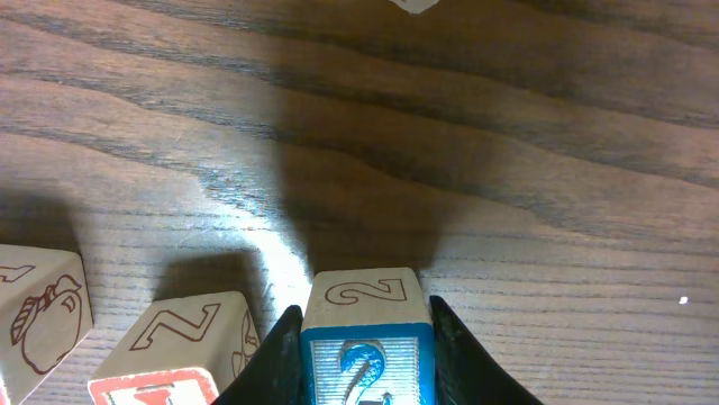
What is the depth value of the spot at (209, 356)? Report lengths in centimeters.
~8.6 centimeters
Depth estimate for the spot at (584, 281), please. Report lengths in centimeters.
~11.0 centimeters
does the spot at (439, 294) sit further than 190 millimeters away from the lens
No
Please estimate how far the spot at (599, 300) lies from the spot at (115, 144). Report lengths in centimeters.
~14.7 centimeters
